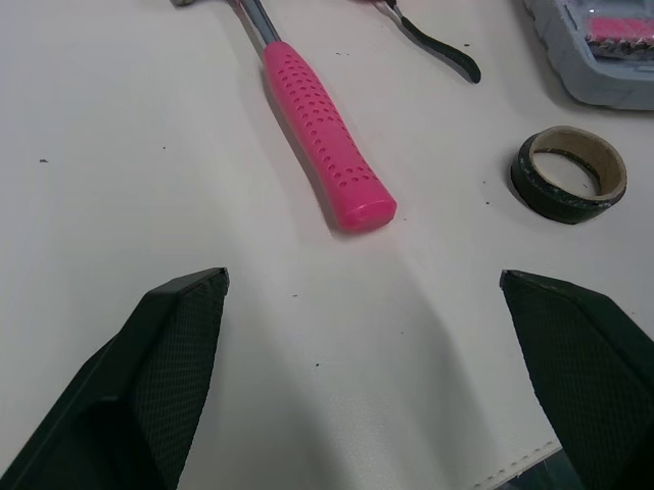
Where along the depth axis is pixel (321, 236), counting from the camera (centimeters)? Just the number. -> 13.5
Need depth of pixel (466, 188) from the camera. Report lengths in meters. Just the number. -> 0.151
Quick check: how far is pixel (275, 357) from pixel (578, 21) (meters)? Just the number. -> 0.216
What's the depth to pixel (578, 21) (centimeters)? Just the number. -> 19.8
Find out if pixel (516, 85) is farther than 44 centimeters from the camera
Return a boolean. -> False
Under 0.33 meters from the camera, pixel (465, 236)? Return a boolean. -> True
